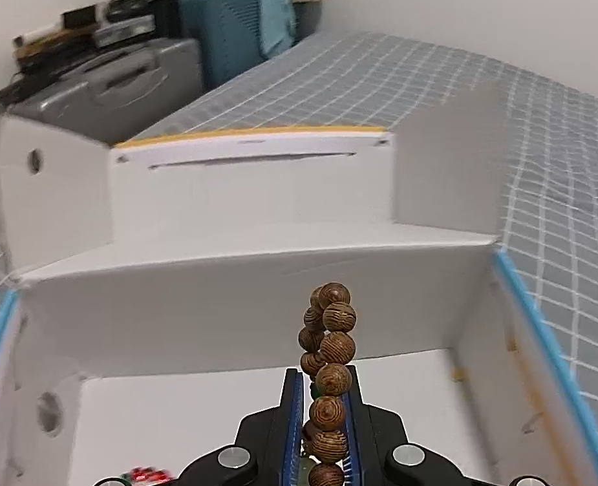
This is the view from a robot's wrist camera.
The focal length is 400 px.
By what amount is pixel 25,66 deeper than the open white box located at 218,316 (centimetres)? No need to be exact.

36

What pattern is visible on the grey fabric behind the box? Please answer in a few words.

A grid of white lines

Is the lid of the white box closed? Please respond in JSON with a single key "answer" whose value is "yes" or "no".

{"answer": "no"}

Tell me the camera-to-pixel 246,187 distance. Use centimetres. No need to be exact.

46

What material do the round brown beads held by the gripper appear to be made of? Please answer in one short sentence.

The beads appear to be made of wood.

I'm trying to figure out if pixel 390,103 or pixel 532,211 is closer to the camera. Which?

pixel 532,211

